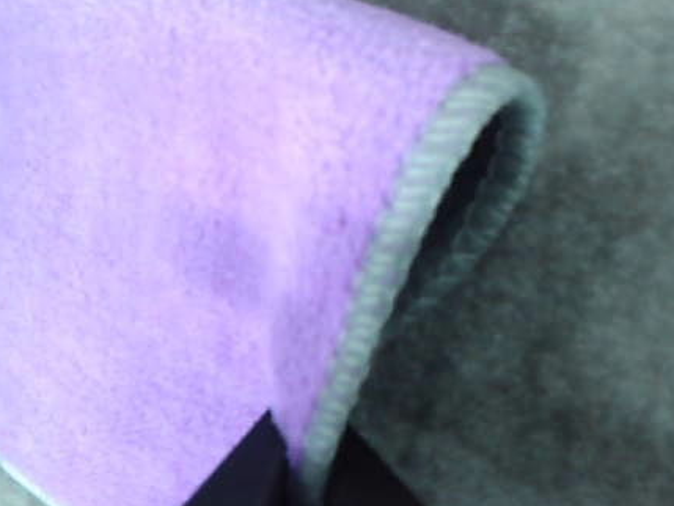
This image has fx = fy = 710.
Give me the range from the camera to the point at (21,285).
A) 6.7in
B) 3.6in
A
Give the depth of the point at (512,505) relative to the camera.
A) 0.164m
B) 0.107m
B
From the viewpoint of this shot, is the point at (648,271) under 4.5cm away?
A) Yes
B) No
B
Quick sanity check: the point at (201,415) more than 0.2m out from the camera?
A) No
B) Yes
A
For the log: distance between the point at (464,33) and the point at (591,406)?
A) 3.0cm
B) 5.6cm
B
